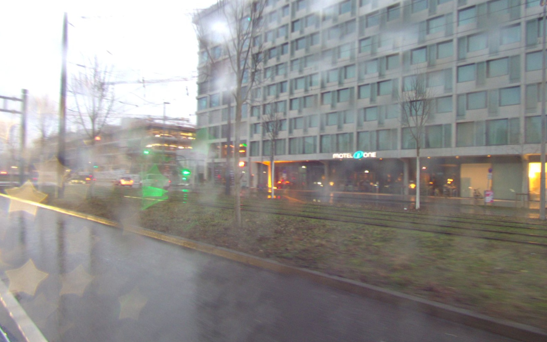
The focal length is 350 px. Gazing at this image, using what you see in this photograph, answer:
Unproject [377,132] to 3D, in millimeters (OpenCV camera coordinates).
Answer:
(12419, -4485, 40679)

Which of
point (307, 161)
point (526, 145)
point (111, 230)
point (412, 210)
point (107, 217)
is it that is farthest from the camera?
point (307, 161)

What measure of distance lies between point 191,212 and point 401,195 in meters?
32.8

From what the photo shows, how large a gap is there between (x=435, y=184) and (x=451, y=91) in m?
10.3

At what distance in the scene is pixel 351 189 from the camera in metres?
55.7

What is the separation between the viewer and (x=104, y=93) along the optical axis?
15.4 meters

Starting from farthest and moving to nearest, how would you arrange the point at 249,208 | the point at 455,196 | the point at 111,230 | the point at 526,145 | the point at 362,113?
the point at 362,113 → the point at 455,196 → the point at 526,145 → the point at 249,208 → the point at 111,230

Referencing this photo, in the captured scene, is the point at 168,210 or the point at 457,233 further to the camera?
the point at 168,210

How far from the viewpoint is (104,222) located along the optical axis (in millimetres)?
10146

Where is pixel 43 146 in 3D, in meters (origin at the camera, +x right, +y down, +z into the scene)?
(-14.90, -1.53, 22.82)

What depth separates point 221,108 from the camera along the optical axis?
6591 cm

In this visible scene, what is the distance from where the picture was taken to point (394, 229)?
28.7 feet

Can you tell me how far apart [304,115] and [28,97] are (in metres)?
31.8

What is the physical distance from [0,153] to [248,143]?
1246 inches

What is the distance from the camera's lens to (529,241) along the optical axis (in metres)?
7.26

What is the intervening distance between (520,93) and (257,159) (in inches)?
1390

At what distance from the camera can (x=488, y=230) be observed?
9.22 meters

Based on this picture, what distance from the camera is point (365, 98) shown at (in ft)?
138

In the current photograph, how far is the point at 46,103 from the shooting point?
23.1 m

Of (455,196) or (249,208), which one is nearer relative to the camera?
(249,208)

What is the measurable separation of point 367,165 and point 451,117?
1194 cm

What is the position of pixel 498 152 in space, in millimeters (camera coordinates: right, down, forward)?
(20907, -1623, 31496)

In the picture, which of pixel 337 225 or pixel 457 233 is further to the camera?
pixel 337 225
